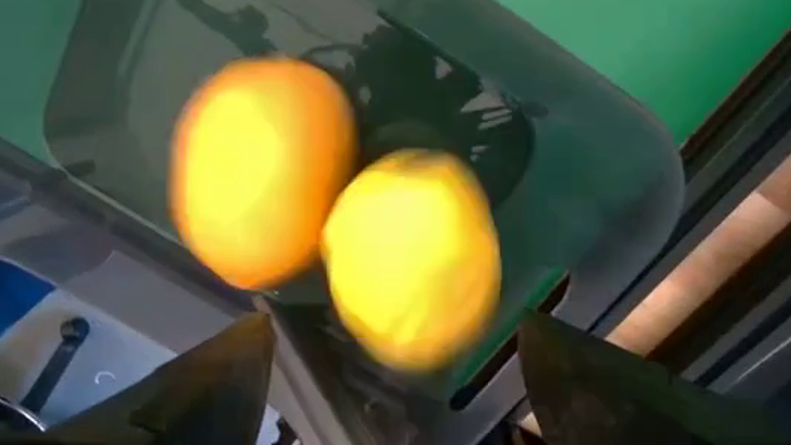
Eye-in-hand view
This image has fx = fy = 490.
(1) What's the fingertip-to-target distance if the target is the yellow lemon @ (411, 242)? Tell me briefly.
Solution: Estimated at 0.9 inches.
